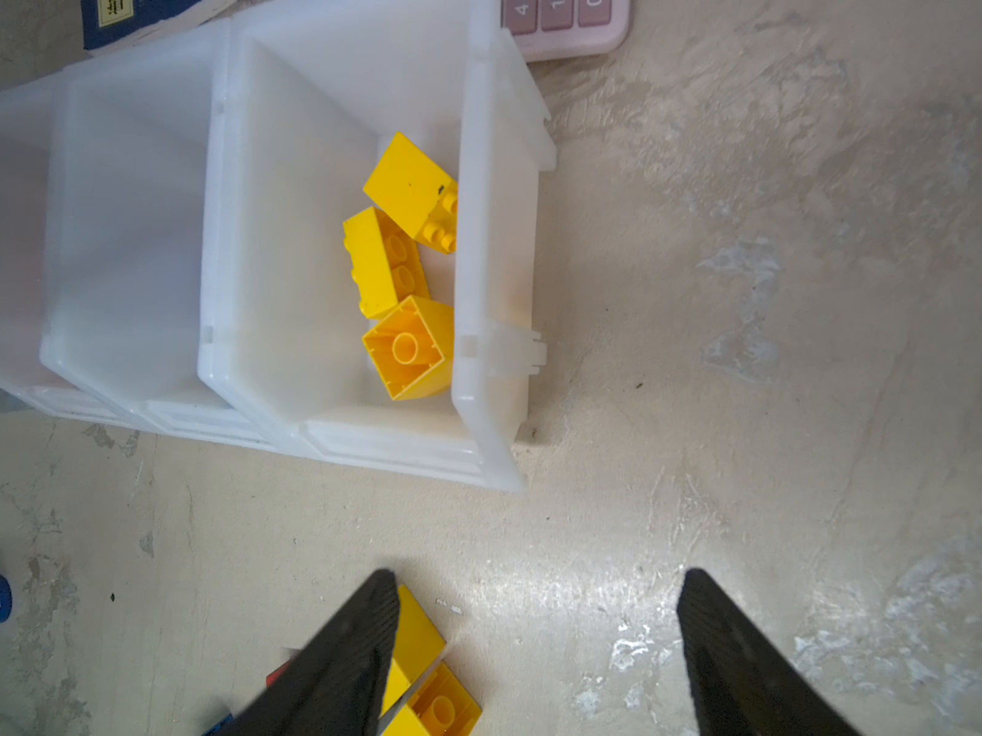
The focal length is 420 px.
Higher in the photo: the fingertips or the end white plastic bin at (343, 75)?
The end white plastic bin at (343, 75).
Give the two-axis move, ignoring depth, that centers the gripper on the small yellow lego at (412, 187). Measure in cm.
5.6 cm left, 6.9 cm up.
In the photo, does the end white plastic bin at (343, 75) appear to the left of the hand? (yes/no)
Yes.
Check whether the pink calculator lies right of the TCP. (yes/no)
Yes.
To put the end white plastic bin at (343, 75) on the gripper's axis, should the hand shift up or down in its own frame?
Up.
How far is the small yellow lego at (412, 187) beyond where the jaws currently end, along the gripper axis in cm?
14.5 cm.
